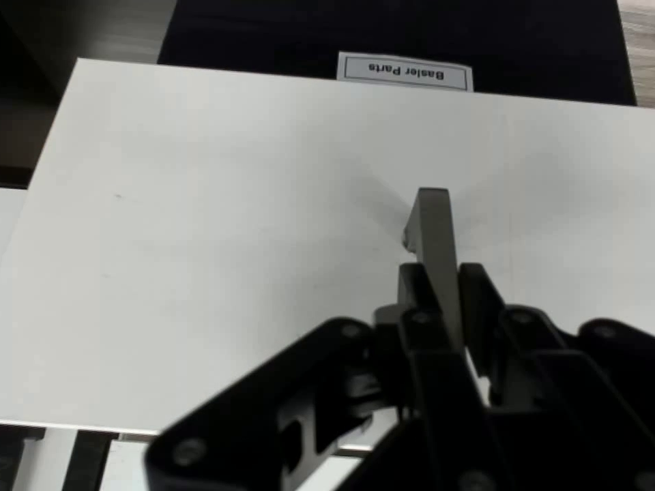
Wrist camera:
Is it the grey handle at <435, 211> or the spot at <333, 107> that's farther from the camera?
The spot at <333, 107>.
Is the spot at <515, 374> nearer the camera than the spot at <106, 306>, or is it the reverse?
The spot at <515, 374>.
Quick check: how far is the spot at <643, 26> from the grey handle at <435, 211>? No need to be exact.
202 cm.
